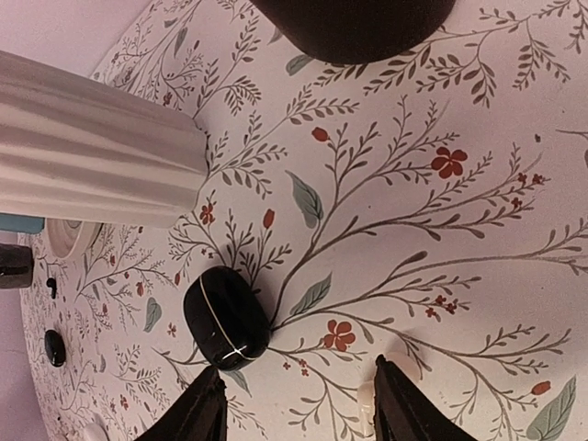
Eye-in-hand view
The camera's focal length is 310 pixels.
**What is the depth value of the spot at [174, 23]? Roughly is fine. Tell me briefly.**
246 millimetres, roughly.

**What is the depth value of the spot at [114, 208]? Roughly is fine. Tell me briefly.**
152 millimetres, roughly.

**What is the depth value of the spot at [320, 263]? Roughly is fine. Tell me briefly.**
144 millimetres, roughly.

**What is the depth value of the spot at [427, 327]? Roughly is fine. Tell me briefly.**
116 millimetres, roughly.

**What is the depth value of the spot at [350, 59]? Roughly is fine. Tell me briefly.**
133 millimetres, roughly.

**What is the depth value of the spot at [328, 386]? Roughly is fine. Tell me briefly.**
135 millimetres, roughly.

**Camera distance of the spot at [249, 238]? Roughly is fine. Answer in a sentence.**
I'd say 168 millimetres.

